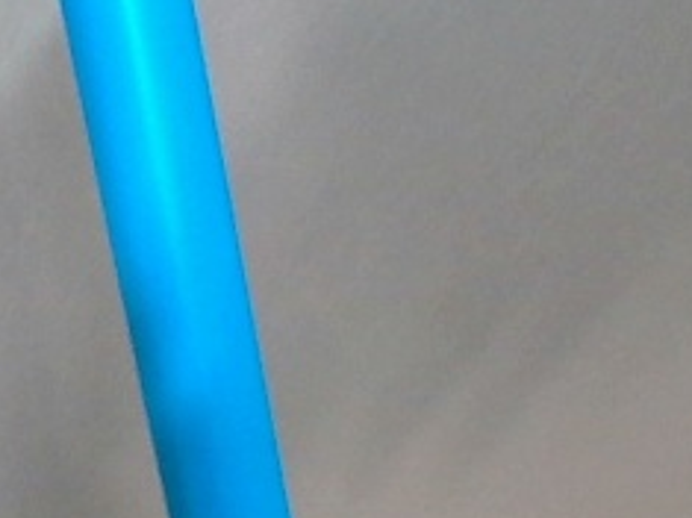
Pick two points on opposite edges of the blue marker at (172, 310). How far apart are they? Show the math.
Physical span ≈ 1.4 cm
Edges: (128, 320), (249, 295)
Span in pixels = √((249 − 128)² + (320 − 295)²) = 124 px
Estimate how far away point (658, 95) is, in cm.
24.7
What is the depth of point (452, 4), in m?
0.229
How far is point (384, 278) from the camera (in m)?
0.238
